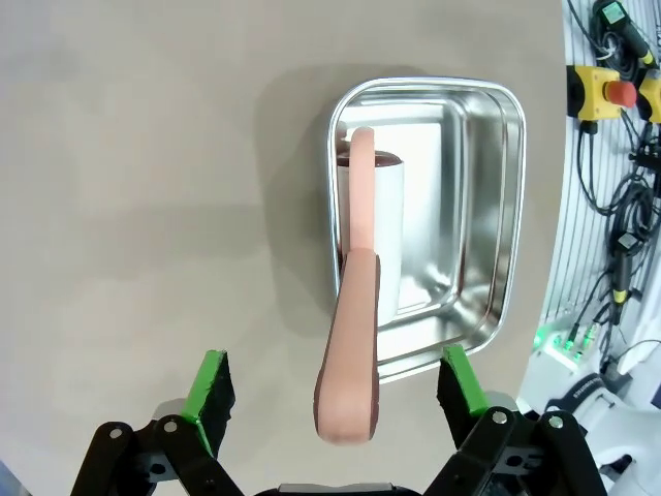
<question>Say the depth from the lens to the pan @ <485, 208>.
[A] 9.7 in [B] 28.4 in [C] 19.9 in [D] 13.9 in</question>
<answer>A</answer>
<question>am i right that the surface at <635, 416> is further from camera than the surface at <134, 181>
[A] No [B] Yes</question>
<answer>B</answer>
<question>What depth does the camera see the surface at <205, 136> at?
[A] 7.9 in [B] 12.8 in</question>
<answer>A</answer>
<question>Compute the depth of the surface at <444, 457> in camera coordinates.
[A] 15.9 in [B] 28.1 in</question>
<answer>A</answer>
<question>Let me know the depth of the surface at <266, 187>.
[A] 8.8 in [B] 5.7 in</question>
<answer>A</answer>
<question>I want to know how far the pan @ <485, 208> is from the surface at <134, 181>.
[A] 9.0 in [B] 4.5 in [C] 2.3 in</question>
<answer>A</answer>
